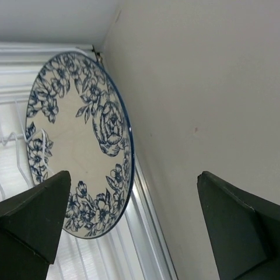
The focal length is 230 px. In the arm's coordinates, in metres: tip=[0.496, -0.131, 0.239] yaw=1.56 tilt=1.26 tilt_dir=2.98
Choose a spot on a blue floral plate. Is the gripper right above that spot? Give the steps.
Blue floral plate: at (80, 146)
Spot straight below the gripper: (79, 202)
Offset right in the image ~ -0.010 m
Offset up in the image ~ 0.062 m
Image right, in the arm's axes = (cos(yaw), sin(yaw)) = (cos(1.56), sin(1.56)) = (0.011, 1.000)
Image up, in the arm's axes = (-sin(yaw), cos(yaw)) = (-1.000, 0.011)
Move = offset right * image right + offset up * image up = -0.010 * (0.011, 1.000) + 0.062 * (-1.000, 0.011) = (-0.062, -0.009) m
New position = tip + move = (0.496, -0.131) + (-0.062, -0.009) = (0.434, -0.140) m
Length of the move = sqrt((-0.062)**2 + (-0.009)**2) = 0.063 m
Lined up (within 0.02 m)? 0.063 >= 0.02, so no
